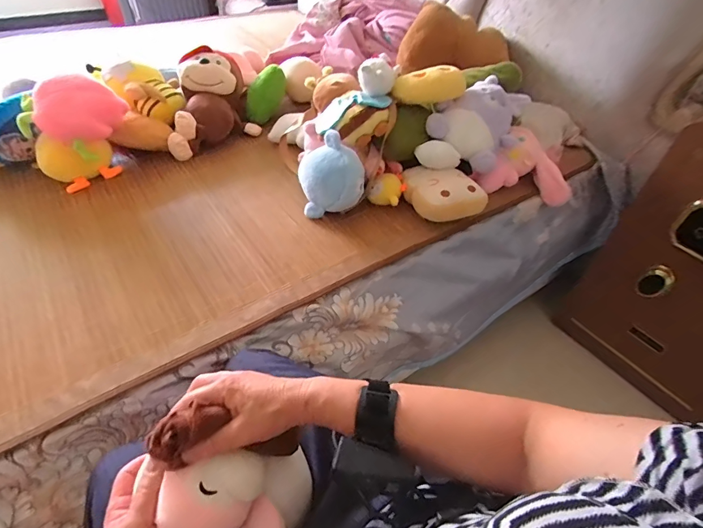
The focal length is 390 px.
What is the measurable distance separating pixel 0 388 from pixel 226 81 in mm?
860

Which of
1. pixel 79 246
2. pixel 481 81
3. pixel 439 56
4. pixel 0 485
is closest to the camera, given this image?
pixel 0 485

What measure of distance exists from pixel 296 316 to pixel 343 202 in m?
0.266

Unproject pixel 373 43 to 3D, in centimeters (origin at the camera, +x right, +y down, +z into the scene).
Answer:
(8.0, -78.9, 140.5)

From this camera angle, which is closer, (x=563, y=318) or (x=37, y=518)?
(x=37, y=518)

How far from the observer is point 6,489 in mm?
513

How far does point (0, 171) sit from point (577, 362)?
178.1 centimetres

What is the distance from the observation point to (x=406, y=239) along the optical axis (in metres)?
0.815

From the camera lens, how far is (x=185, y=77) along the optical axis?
1.060 m

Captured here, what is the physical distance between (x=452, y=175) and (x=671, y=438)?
0.687 m

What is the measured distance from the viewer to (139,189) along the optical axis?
91.1 cm

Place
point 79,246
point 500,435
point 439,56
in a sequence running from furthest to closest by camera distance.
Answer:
point 439,56 > point 79,246 > point 500,435

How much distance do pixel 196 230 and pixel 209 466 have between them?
1.802ft

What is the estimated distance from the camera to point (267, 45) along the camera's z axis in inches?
69.46

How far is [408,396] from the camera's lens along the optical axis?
369 mm

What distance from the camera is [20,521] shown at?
1.706 ft

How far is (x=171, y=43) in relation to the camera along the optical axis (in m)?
1.498

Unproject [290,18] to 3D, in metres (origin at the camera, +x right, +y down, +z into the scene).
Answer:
(-0.298, -1.201, 1.922)

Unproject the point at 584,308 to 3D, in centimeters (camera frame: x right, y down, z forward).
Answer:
(74.1, 14.1, 124.9)

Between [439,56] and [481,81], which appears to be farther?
[439,56]

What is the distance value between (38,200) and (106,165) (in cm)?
15.8

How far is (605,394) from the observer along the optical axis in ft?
4.553

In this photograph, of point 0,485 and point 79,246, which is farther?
point 79,246
